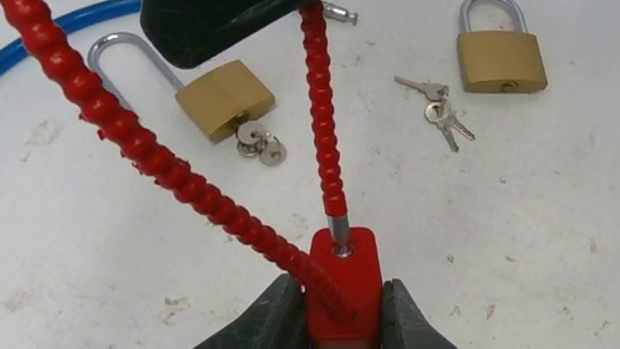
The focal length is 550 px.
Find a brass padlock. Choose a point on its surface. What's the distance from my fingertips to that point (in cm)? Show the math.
Where the fingertips would meet: pixel (343, 290), depth ≈ 14.9 cm
Brass padlock: pixel (501, 62), depth ≈ 43.5 cm
Ahead = object depth − fingertip depth = 43.5 − 14.9 = 28.6 cm
Right of the fingertips ≈ 11.6 cm
Down from the fingertips ≈ -14.8 cm
Distance = √(ahead² + right² + down²) = √(28.6² + 11.6² + (-14.8)²) = 34.2 cm
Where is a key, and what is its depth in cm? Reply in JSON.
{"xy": [434, 91], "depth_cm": 43.4}
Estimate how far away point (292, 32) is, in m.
0.444
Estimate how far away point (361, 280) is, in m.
0.131
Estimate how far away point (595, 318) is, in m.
0.380
